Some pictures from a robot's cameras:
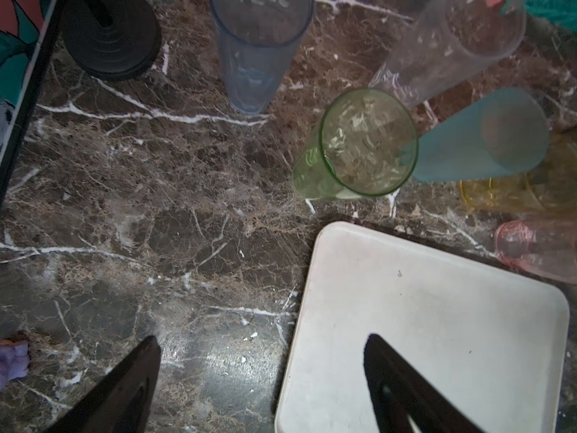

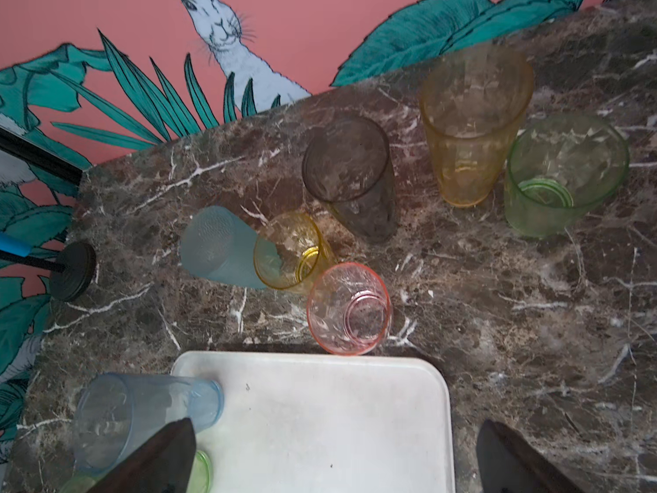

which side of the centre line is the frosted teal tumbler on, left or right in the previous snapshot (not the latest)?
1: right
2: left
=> 1
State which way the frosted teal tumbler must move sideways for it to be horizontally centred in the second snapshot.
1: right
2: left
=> 1
